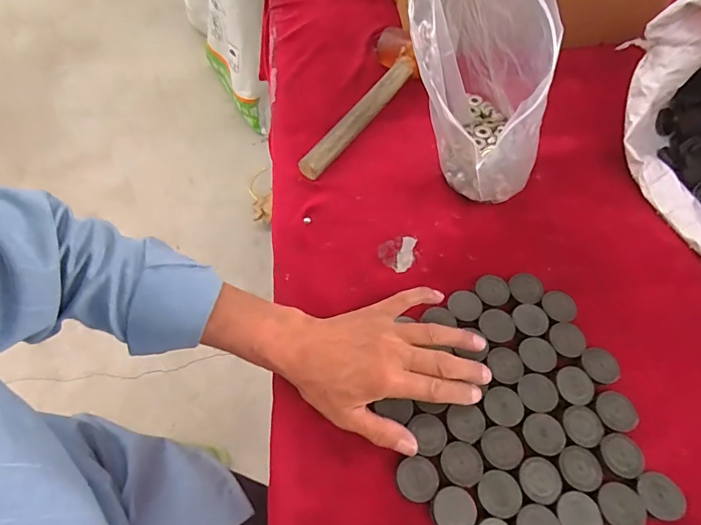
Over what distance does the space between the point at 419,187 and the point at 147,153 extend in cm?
130.3

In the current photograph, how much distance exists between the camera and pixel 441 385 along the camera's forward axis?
37.1 centimetres

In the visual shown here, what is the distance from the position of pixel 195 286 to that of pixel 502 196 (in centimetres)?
33.5

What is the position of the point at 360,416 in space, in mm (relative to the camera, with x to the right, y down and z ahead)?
(8, 125, 366)

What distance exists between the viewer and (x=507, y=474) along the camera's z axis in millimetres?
361

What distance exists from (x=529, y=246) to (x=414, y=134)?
0.663 feet

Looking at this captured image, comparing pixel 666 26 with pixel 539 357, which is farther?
pixel 666 26

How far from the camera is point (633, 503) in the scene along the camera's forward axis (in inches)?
13.94

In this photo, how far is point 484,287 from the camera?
1.476ft

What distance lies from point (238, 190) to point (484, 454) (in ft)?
4.097

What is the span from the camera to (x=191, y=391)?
113.4 cm

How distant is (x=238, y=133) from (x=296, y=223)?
4.051 feet

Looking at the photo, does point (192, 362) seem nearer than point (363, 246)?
No

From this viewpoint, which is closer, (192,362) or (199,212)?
(192,362)

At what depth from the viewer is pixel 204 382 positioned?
1.139m

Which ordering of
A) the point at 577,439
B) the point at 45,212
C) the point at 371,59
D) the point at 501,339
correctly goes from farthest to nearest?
1. the point at 371,59
2. the point at 501,339
3. the point at 577,439
4. the point at 45,212

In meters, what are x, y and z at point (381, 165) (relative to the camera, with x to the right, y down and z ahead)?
(0.038, -0.121, 0.551)

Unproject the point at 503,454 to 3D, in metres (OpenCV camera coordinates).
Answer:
(0.124, 0.155, 0.369)

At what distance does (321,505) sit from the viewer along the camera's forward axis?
35.8cm

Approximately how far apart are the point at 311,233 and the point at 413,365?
20.4 cm

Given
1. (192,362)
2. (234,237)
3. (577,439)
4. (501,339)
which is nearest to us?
(577,439)

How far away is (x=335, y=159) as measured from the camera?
0.546 metres

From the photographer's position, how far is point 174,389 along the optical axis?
1.135 metres
